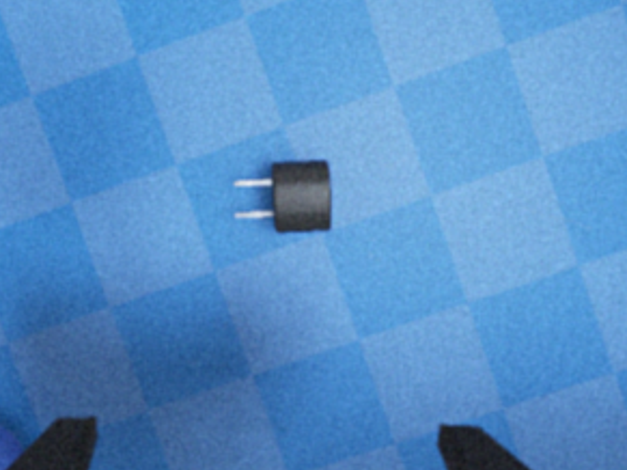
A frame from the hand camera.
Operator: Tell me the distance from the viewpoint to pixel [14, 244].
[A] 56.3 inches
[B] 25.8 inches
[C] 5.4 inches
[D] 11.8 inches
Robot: [D] 11.8 inches
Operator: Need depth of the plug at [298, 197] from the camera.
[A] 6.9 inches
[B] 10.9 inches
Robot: [B] 10.9 inches
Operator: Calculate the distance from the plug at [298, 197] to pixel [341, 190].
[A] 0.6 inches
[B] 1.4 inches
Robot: [B] 1.4 inches
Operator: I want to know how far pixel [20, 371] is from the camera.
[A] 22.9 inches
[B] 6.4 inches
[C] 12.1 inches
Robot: [C] 12.1 inches
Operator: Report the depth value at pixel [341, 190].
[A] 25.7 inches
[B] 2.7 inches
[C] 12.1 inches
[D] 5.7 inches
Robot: [C] 12.1 inches
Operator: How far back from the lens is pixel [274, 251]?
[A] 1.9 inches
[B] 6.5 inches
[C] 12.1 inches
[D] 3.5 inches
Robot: [C] 12.1 inches
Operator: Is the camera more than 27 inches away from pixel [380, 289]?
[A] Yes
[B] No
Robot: [B] No
